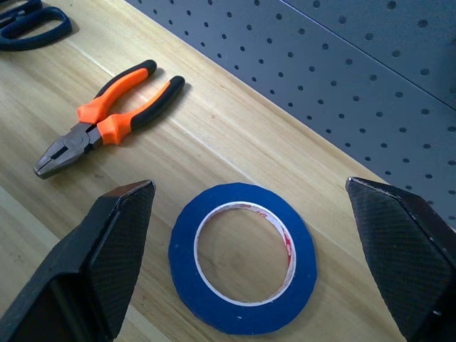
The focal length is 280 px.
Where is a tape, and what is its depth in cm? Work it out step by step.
Pixel: (242, 266)
Opposite edges: (170, 266), (314, 251)
Apparent size = sqrt((314 - 170)^2 + (266 - 251)^2) = 145 px
Actual size: about 11.3 cm
Distance = focal length * actual size / apparent size = 280 * 11.3 / 145 = 21.8 cm
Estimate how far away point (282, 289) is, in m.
0.207
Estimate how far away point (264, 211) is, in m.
0.237
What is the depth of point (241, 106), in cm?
29.5
